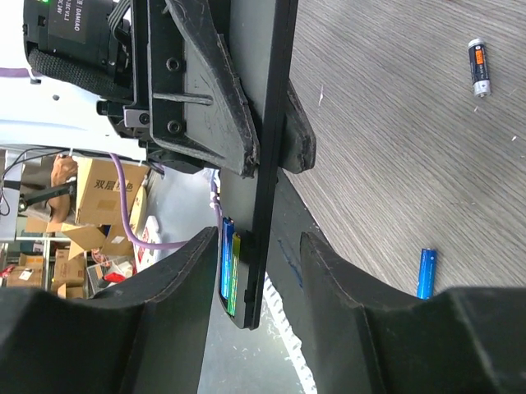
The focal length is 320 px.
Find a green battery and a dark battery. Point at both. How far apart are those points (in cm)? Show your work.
Green battery: at (236, 241), depth ≈ 14.3 cm
Dark battery: at (475, 47), depth ≈ 22.8 cm
Difference in the image plane ≈ 20.7 cm
Depth difference = 22.8 - 14.3 = 8.5 cm
Total distance = √(difference in the image plane² + depth difference²) = √(20.7² + 8.5²) = 22.4 cm
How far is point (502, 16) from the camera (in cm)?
22.4
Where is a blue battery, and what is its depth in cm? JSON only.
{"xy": [428, 258], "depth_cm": 24.2}
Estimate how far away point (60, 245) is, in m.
3.654
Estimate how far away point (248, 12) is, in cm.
11.2
